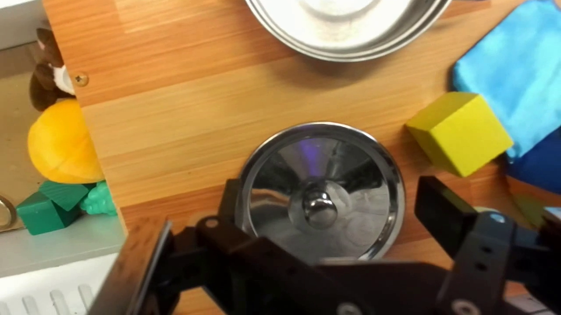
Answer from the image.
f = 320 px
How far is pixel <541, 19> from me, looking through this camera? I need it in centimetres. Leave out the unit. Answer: 15.8
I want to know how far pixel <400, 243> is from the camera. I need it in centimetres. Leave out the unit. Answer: 18.7
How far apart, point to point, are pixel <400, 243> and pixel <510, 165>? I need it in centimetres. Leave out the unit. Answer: 7.2
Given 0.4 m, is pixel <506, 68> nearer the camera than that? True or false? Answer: true
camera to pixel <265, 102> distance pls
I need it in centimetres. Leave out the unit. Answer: 17.1
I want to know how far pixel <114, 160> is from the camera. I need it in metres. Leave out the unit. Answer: 0.178
